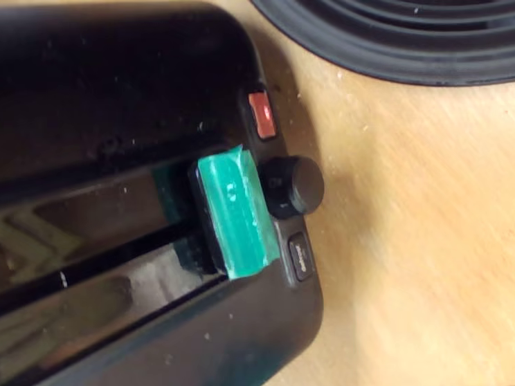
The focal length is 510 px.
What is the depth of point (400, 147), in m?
0.31
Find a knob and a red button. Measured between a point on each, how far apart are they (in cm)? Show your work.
Knob: at (293, 182), depth ≈ 28.7 cm
Red button: at (259, 101), depth ≈ 29.9 cm
Gap in the image plane ≈ 5.2 cm
Depth gap = 29.9 − 28.7 = 1.2 cm
Total distance = √(gap in the image plane² + depth gap²) = √(5.2² + 1.2²) = 5.3 cm
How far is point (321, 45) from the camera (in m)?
0.29
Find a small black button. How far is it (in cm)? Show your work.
Position in the image: (299, 247)
Edge pixels: (294, 234), (307, 277)
Size in the image = √((307 − 294)² + (277 − 234)²) = 45 px
Real size ≈ 3.0 cm
Depth = focal length × real size / size in the image = 510 × 3.0 / 45 = 34.0 cm
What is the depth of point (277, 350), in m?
0.31
